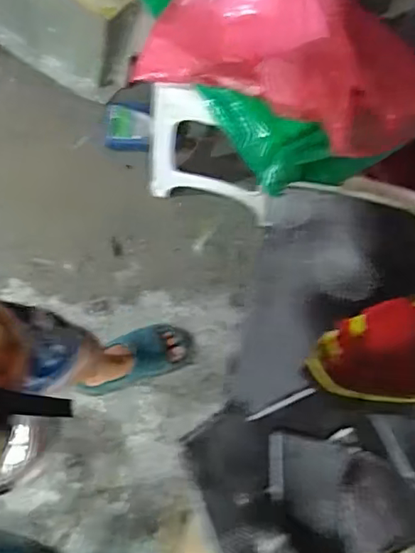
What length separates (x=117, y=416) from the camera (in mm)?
1287

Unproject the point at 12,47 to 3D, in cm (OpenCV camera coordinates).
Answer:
(-55.4, -65.0, 147.3)

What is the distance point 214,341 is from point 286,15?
73.0 centimetres

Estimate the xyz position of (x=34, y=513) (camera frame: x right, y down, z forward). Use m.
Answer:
(-0.365, 0.482, 1.220)

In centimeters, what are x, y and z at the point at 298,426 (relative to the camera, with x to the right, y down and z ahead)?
(13.8, 22.4, 90.4)

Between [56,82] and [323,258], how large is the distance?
96.0cm

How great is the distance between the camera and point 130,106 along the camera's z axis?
1444 mm

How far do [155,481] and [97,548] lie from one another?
169 millimetres

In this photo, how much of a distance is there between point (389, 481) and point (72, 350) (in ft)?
1.642

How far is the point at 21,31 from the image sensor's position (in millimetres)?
1408

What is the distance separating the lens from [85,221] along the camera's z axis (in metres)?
1.427

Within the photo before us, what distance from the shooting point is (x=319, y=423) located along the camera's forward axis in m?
0.899

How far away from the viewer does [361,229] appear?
0.963 meters

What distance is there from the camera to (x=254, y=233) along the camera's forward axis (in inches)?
55.47

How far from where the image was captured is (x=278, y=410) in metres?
0.913

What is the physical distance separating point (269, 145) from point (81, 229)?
626 millimetres

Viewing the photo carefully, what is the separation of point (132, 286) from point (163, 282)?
76 mm

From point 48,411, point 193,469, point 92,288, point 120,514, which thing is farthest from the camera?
point 92,288

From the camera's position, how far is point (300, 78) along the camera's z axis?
94.2cm

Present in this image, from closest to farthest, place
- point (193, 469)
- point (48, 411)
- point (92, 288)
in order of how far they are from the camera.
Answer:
point (48, 411) < point (193, 469) < point (92, 288)

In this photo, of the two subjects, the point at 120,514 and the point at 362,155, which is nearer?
the point at 362,155

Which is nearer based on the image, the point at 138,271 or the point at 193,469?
the point at 193,469

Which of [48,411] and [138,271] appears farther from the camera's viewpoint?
[138,271]
